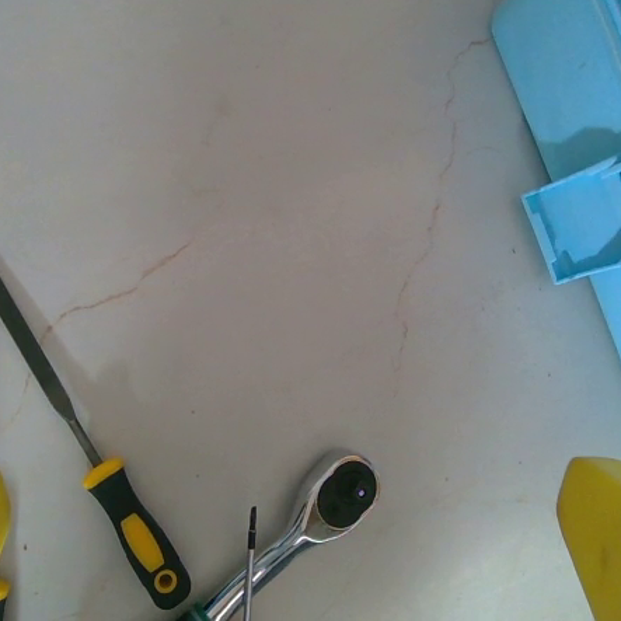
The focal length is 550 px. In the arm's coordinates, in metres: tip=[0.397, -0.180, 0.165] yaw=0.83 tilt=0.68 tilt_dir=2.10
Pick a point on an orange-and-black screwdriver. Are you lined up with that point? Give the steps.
Orange-and-black screwdriver: at (154, 561)
Going straight down, the gripper lands at: (202, 431)
Offset right in the picture ≈ -0.018 m
Offset up in the picture ≈ -0.047 m
Picture right, in the arm's axes = (cos(yaw), sin(yaw)) = (cos(0.83), sin(0.83)) = (0.675, 0.738)
Picture up, in the arm's axes = (-sin(yaw), cos(yaw)) = (-0.738, 0.675)
Move = offset right · picture right + offset up · picture up = -0.018 · (0.675, 0.738) + (-0.047) · (-0.738, 0.675) = (0.023, -0.045) m
New position = tip + move = (0.397, -0.180) + (0.023, -0.045) = (0.420, -0.225) m
Distance to move = √(0.023² + (-0.045)²) = 0.051 m
Lined up (within 0.02 m)? 0.051 ≥ 0.02, so no
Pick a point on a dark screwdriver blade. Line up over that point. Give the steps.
Dark screwdriver blade: at (6, 306)
Going straight down, the gripper lands at: (202, 431)
Offset right in the picture ≈ -0.080 m
Offset up in the picture ≈ 0.050 m
Picture right, in the arm's axes = (cos(yaw), sin(yaw)) = (cos(0.83), sin(0.83)) = (0.675, 0.738)
Picture up, in the arm's axes = (-sin(yaw), cos(yaw)) = (-0.738, 0.675)
Move = offset right · picture right + offset up · picture up = -0.080 · (0.675, 0.738) + 0.050 · (-0.738, 0.675) = (-0.091, -0.025) m
New position = tip + move = (0.397, -0.180) + (-0.091, -0.025) = (0.306, -0.205) m
Distance to move = √((-0.091)² + (-0.025)²) = 0.094 m
Already lined up (within 0.02 m)? 0.094 ≥ 0.02, so no
